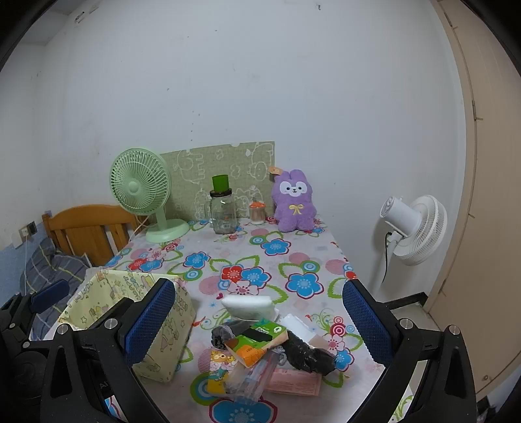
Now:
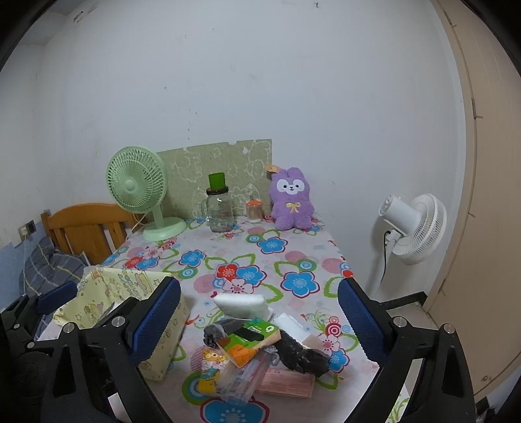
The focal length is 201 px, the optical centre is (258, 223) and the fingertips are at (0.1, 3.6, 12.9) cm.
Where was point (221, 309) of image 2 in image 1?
[228, 310]
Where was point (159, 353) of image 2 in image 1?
[166, 354]
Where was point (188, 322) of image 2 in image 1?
[194, 324]
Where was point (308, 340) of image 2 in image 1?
[314, 340]
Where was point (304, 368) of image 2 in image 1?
[311, 367]
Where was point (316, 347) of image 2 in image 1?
[321, 346]
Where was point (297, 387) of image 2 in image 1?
[304, 386]
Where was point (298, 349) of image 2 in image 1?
[305, 349]
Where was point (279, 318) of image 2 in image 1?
[286, 319]
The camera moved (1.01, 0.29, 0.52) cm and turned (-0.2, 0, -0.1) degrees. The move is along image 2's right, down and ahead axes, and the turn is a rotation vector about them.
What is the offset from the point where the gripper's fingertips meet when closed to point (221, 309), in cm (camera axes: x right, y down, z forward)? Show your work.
Match in image 1: (228, 310)
Lens distortion: small
Without the rotation = (228, 310) rotated by (0.2, 0, 0.1) degrees = (228, 309)
Shift in x = 228 - 221 = 7 px, too small to triangulate
Estimated depth: about 27.2 cm
Right of the camera: about -5.4 cm
Down from the camera: about 12.7 cm
From the fingertips = (right, down, depth) - fingertips = (-5.4, 12.7, 27.2) - (0.1, 3.6, 12.9) = (-5.5, 9.1, 14.3) cm
Between the fingers? no
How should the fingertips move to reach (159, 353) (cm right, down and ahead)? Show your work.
Match in image 1: (166, 354)
Lens distortion: too large to triangulate
Estimated depth: about 20.3 cm
Right of the camera: about -13.4 cm
Down from the camera: about 17.5 cm
From the fingertips = (right, down, depth) - fingertips = (-13.4, 17.5, 20.3) - (0.1, 3.6, 12.9) = (-13.5, 13.9, 7.4) cm
Between the fingers? no
